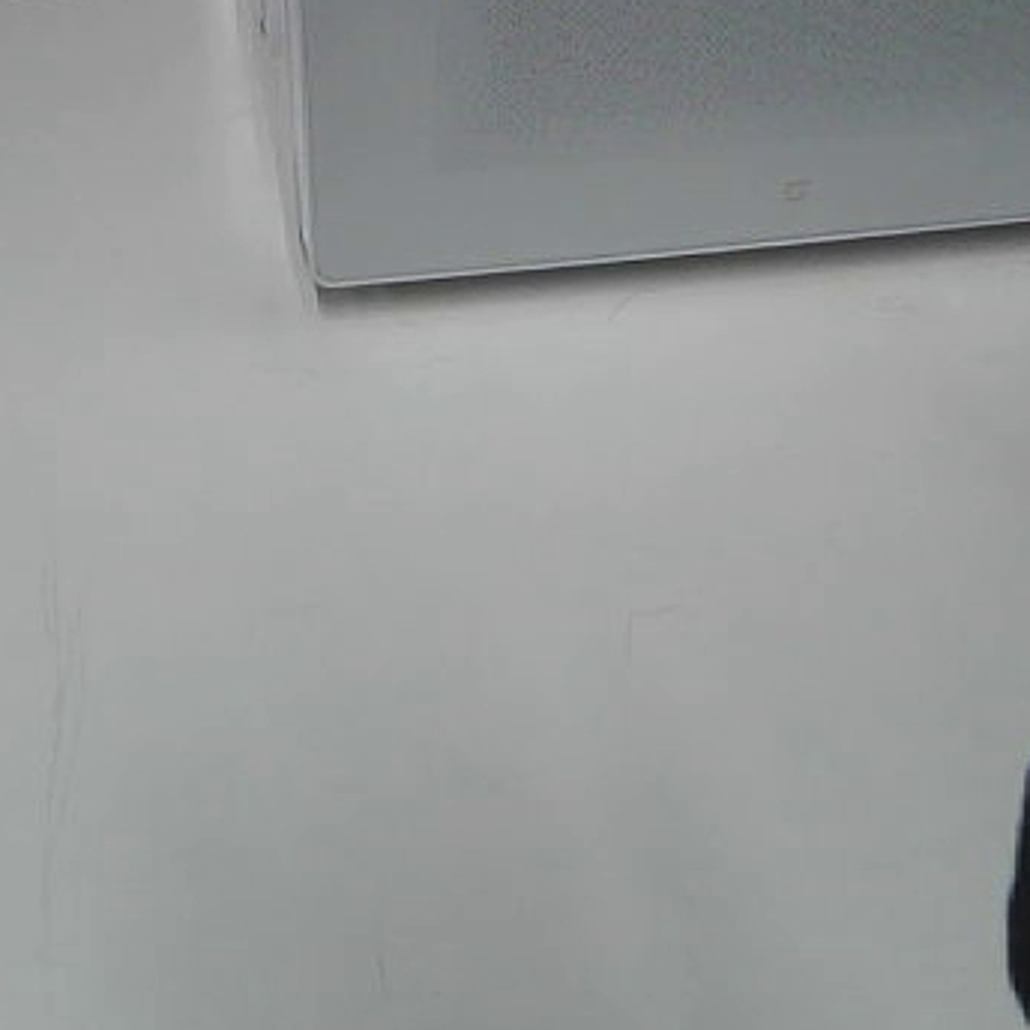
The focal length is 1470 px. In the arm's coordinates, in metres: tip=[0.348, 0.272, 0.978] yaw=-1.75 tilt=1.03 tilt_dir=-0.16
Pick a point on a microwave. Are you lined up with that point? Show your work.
Microwave: pixel (803, 46)
Spot straight below the gripper: below the picture
Offset right in the picture ≈ 0.118 m
Offset up in the picture ≈ 0.366 m
Picture right, in the arm's axes = (cos(yaw), sin(yaw)) = (cos(-1.75), sin(-1.75)) = (-0.178, -0.984)
Picture up, in the arm's axes = (-sin(yaw), cos(yaw)) = (0.984, -0.178)
Move = offset right × picture right + offset up × picture up = 0.118 × (-0.178, -0.984) + 0.366 × (0.984, -0.178) = (0.339, -0.181) m
Target = tip + move = (0.348, 0.272) + (0.339, -0.181) = (0.687, 0.091) m
Length of the move = √(0.339² + (-0.181)²) = 0.384 m
Lined up (within 0.02 m)? 0.384 ≥ 0.02, so no
